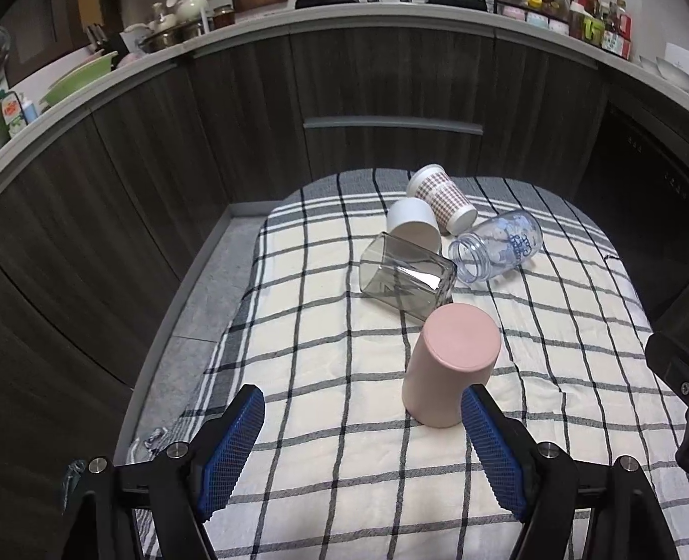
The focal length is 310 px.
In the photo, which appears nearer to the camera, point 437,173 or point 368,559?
point 368,559

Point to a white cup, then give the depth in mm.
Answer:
(413,221), 353 mm

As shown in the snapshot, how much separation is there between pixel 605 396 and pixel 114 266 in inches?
40.75

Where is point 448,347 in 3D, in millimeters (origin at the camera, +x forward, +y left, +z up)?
(198, -71, -45)

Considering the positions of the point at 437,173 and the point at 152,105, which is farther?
the point at 152,105

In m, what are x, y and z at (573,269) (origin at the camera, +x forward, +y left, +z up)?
(0.368, -0.340, 0.023)

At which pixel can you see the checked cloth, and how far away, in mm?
[346,498], 219 mm

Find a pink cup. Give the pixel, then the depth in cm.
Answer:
(446, 363), 19.0 cm

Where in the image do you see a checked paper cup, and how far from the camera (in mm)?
(441, 197), 407 mm

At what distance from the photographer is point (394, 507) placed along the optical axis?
209mm

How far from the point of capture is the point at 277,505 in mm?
211

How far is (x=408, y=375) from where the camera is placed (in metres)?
0.247

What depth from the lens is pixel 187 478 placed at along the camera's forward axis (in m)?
0.060

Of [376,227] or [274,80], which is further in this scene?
[274,80]

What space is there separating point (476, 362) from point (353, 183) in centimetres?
42.8

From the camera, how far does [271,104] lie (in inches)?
35.95

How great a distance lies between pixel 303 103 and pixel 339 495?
1046mm

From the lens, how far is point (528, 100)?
2.423ft

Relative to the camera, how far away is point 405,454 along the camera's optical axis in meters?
0.242

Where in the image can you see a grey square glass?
(405,278)

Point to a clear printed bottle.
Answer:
[499,245]

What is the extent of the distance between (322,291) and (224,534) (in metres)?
0.292

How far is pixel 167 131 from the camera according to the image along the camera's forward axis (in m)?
0.803
